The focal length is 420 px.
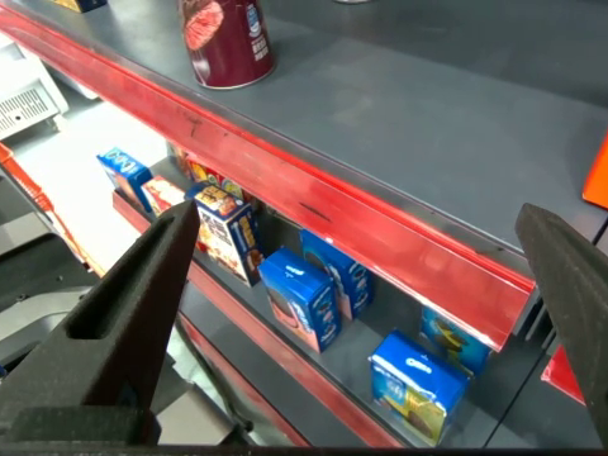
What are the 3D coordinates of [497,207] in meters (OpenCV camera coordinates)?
(0.098, -0.011, 0.202)

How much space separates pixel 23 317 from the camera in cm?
38.9

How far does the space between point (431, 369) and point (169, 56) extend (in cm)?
39.7

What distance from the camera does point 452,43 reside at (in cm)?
32.7

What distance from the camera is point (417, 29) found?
14.02 inches

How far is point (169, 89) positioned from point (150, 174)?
0.537 meters

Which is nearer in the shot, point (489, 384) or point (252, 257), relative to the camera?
point (489, 384)

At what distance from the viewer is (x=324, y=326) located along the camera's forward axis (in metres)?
0.560

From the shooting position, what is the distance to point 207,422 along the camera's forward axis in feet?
0.918

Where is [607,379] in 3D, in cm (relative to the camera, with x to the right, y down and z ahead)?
(6.2, 3.1, 7.9)

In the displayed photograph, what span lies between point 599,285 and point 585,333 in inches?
0.44

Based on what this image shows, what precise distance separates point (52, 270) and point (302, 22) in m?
0.366

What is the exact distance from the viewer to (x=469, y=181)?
21.7 cm

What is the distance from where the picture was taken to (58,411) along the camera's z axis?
0.064 meters

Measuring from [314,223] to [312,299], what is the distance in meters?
0.266

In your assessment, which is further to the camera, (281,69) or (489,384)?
(489,384)

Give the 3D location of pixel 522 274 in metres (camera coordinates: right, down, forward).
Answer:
(0.097, 0.021, 0.176)

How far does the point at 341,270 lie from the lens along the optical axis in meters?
0.529

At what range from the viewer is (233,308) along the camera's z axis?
2.307 feet

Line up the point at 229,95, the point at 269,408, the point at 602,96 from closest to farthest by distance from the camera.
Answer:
the point at 602,96 → the point at 229,95 → the point at 269,408

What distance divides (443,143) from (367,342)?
1.302ft

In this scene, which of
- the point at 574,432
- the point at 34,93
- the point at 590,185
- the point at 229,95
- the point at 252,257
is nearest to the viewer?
the point at 590,185

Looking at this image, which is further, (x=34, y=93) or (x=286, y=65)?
(x=34, y=93)
